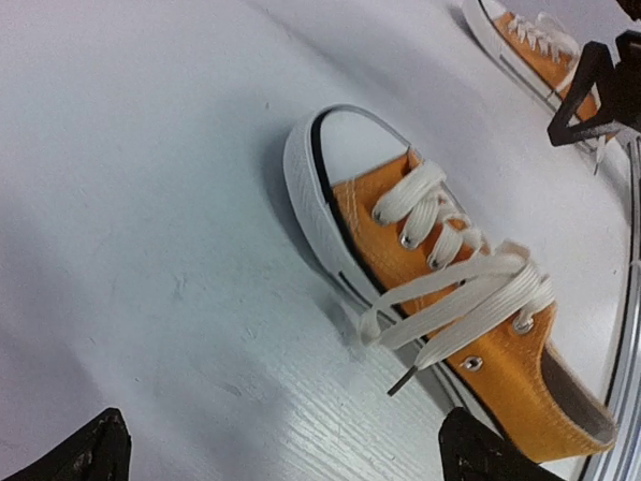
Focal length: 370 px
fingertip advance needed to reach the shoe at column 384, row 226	83 millimetres
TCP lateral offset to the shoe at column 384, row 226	42 millimetres right
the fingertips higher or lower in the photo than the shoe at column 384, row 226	lower
